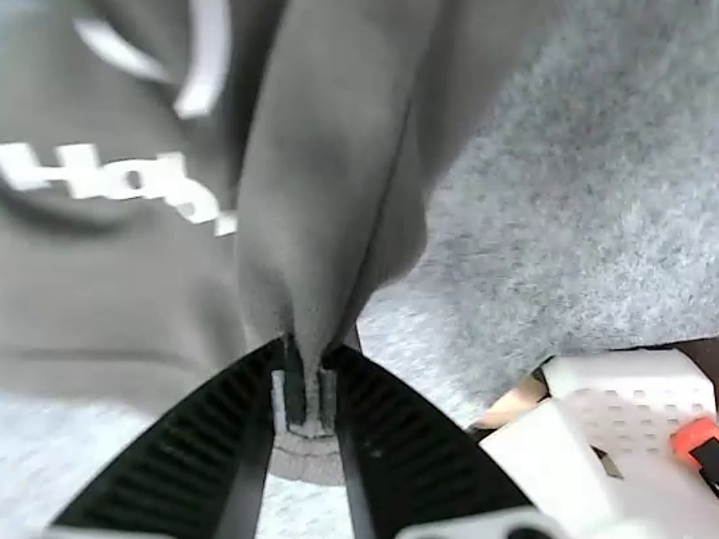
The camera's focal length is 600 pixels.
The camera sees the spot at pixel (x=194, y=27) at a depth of 5.6 in.
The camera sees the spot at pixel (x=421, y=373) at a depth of 8.8 in.
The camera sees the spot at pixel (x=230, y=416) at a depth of 4.2 in.
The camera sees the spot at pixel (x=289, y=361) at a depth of 5.0 in.
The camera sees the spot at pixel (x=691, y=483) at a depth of 9.1 in.
